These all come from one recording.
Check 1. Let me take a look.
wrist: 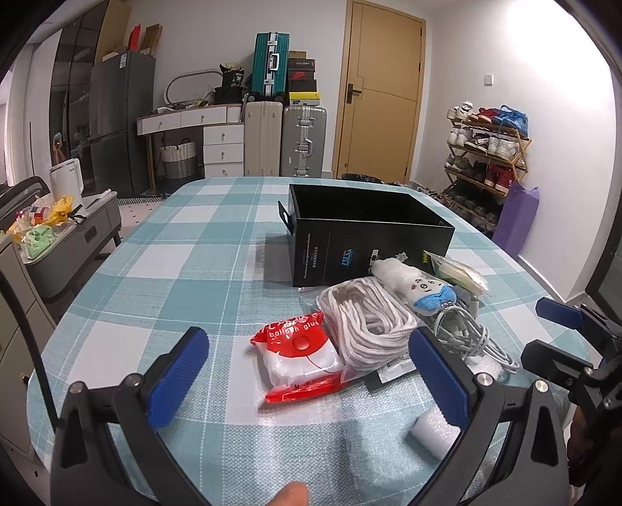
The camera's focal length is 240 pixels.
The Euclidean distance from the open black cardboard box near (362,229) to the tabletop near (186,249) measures 0.216m.
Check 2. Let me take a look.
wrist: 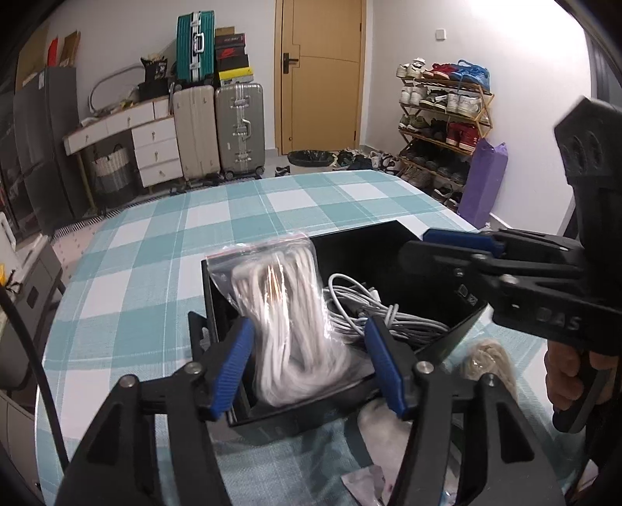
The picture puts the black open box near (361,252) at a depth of 0.216m.
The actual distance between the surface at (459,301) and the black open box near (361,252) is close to 0.098m.
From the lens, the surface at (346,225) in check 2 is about 0.349m away.
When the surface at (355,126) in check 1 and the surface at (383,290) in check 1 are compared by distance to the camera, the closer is the surface at (383,290) in check 1.
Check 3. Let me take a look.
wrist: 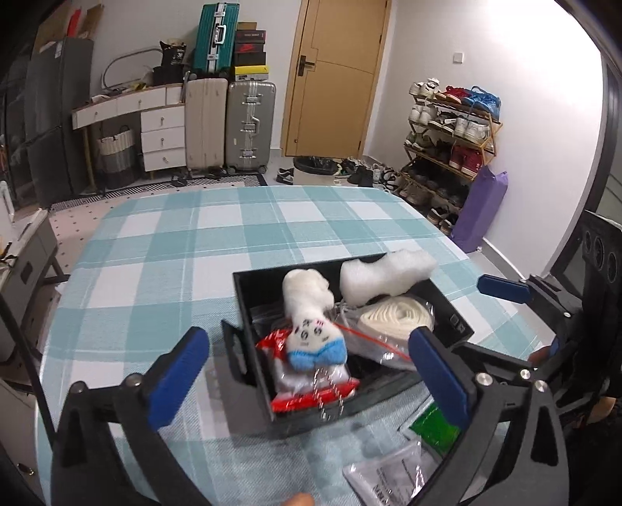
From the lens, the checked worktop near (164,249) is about 0.295m away.
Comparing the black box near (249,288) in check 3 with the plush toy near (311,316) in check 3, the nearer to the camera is the plush toy.
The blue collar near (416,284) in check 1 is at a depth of 0.178m.
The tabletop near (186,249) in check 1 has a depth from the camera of 0.279m.
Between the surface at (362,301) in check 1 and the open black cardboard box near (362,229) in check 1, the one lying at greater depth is the open black cardboard box near (362,229) in check 1.
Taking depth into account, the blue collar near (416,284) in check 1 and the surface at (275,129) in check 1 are 1.852m apart.
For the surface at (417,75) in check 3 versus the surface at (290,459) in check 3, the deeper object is the surface at (417,75) in check 3.
